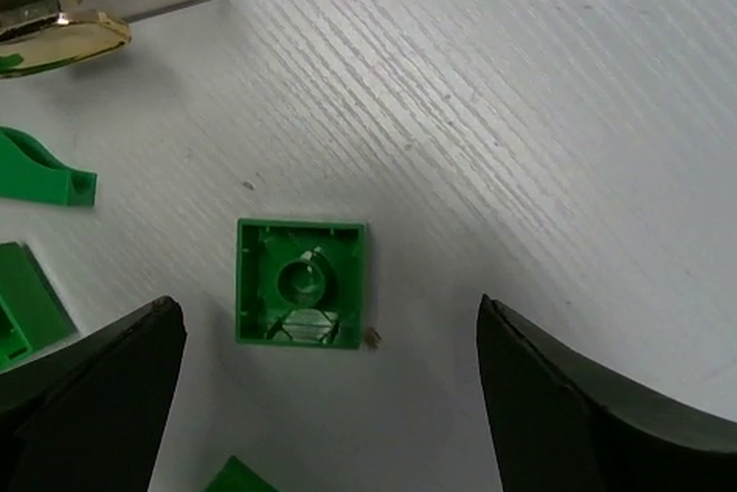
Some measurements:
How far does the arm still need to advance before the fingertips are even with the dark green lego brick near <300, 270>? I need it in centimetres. ~1.0 cm
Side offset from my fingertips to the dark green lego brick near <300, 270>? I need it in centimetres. 0.7 cm to the left
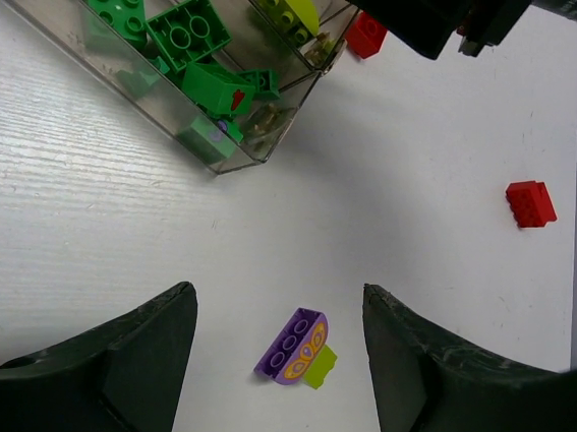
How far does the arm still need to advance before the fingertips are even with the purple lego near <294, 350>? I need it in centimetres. ~5.0 cm
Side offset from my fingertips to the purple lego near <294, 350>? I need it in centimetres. 0.6 cm to the right
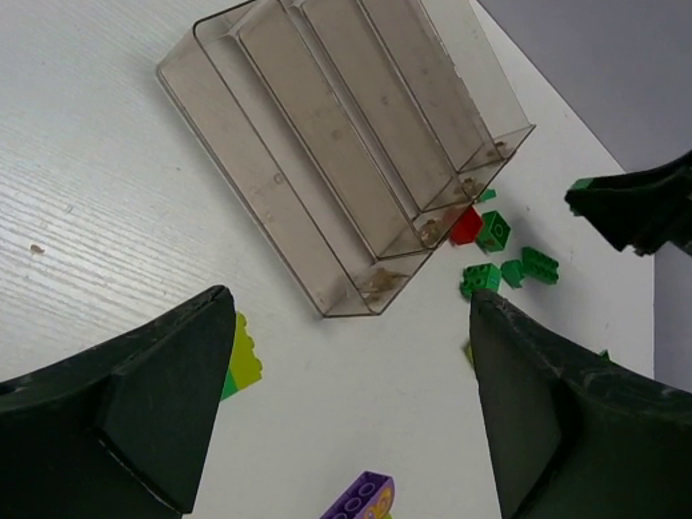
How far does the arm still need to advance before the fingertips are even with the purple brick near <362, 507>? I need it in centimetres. ~0.9 cm
